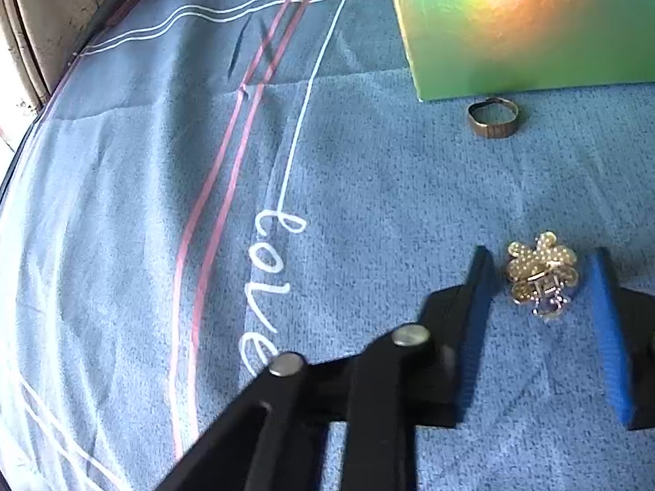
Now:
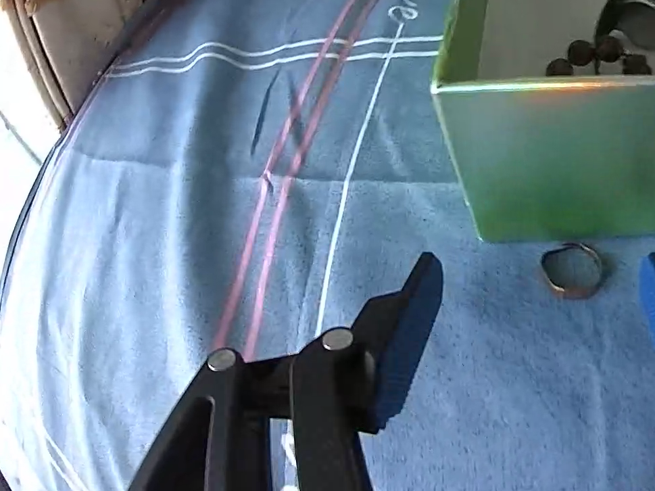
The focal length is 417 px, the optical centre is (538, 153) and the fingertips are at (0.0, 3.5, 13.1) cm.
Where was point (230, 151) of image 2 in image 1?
[210, 78]
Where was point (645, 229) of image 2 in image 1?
[557, 85]
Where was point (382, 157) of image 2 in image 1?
[340, 61]
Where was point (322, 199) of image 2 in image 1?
[290, 95]
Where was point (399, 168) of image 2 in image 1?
[355, 65]
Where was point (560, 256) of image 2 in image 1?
[484, 108]
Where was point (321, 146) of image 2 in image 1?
[289, 61]
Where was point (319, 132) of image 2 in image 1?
[287, 53]
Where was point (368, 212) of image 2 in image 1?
[328, 97]
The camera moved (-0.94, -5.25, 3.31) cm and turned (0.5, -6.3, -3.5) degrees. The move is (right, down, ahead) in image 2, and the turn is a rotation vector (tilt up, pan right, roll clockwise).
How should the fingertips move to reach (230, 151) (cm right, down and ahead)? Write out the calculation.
In image 1: (210, 78)
Lens distortion: too large to triangulate
Depth by eye ≈ 17.4 cm
Right of the camera ≈ -16.0 cm
Down from the camera ≈ -0.1 cm
From the fingertips = (right, down, depth) - fingertips = (-16.0, -0.1, 17.4) - (0.0, 3.5, 13.1) = (-16.0, -3.6, 4.3) cm
Between the fingers? no
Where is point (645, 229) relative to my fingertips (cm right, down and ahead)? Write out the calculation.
In image 1: (557, 85)
Lens distortion: small
Corrected for the turn = (557, 85) rotated by (-0.5, 6.3, 3.5) degrees = (607, 91)
Shift in y = 91 - 229 = -138 px
Pixels from centre = 91 - 153 = -62 px
Depth = (focal length · move down - pixels from centre · move ahead) / shift = (417 · (-5.25) - (-62) · 3.31) / (-138) = (-2189.25 - (-205.22)) / (-138) = -1984.03 / (-138) = 14.4 cm
Right of the camera ≈ 3.8 cm
Down from the camera ≈ 2.7 cm
From the fingertips = (right, down, depth) - fingertips = (3.8, 2.7, 14.4) - (0.0, 3.5, 13.1) = (3.8, -0.8, 1.3) cm
Between the fingers? maybe
